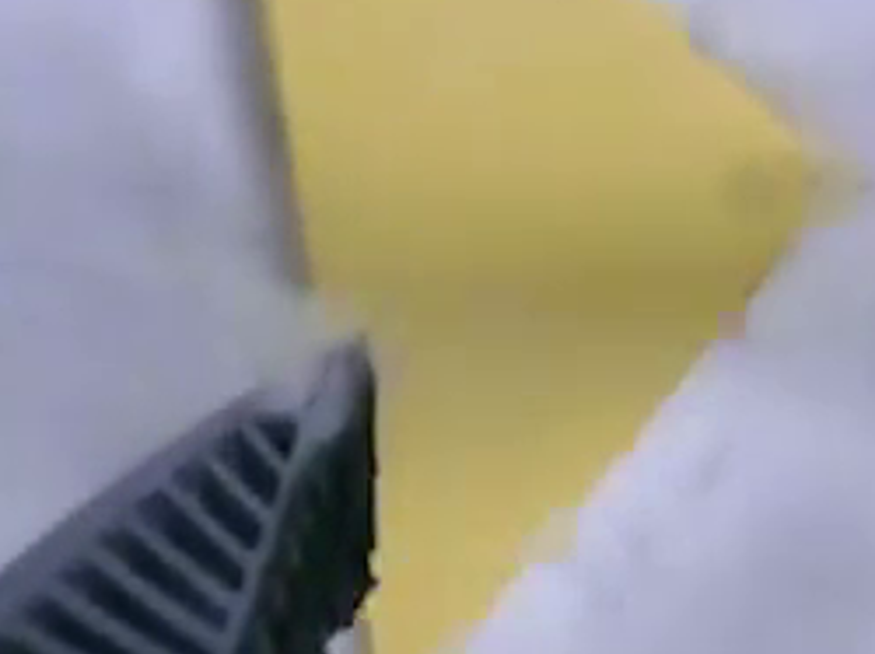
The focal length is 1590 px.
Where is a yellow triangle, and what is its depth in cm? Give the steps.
Location: (547, 201)
Endpoints: (294, 203), (777, 120)
Size in pixels = √((777 − 294)² + (203 − 120)²) = 490 px
Physical size ≈ 4.4 cm
Depth = focal length × physical size / size in pixels = 1590 × 4.4 / 490 = 14.3 cm
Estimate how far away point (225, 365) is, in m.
0.149
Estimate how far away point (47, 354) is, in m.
0.149
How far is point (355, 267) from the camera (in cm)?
14.7
